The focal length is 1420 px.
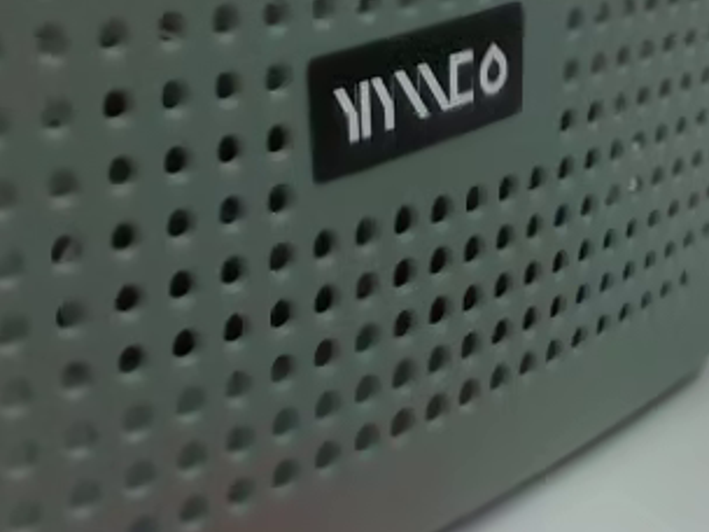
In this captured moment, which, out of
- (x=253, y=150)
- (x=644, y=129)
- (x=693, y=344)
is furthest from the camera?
(x=693, y=344)

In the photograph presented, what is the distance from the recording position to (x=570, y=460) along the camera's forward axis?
0.35 m

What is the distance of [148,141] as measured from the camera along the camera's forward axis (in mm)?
217

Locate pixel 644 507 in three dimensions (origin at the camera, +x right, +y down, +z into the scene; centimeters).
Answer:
(6.7, 5.6, 32.7)

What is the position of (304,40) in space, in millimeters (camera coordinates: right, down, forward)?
(-8, -37, 233)

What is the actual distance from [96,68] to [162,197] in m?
0.02

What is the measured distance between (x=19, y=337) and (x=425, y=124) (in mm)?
87

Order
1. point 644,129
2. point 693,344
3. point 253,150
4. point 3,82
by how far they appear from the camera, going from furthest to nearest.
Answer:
point 693,344, point 644,129, point 253,150, point 3,82

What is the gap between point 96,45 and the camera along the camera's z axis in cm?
20.7

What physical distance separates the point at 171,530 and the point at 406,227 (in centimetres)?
7.0

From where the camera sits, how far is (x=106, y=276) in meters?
0.22

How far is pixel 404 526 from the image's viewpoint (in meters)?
0.29

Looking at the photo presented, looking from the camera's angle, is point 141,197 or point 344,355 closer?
point 141,197

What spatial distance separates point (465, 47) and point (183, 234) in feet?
0.23

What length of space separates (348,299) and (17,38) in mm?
82

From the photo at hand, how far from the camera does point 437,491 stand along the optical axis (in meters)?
0.29

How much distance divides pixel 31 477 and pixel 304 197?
65 millimetres

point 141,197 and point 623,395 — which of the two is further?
point 623,395

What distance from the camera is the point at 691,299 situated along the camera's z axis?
1.193 ft

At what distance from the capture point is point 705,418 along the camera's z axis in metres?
0.37

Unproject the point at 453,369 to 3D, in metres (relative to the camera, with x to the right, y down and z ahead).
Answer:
(0.020, 0.021, 0.284)

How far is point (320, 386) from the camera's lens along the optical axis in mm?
256

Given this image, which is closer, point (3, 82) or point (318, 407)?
point (3, 82)
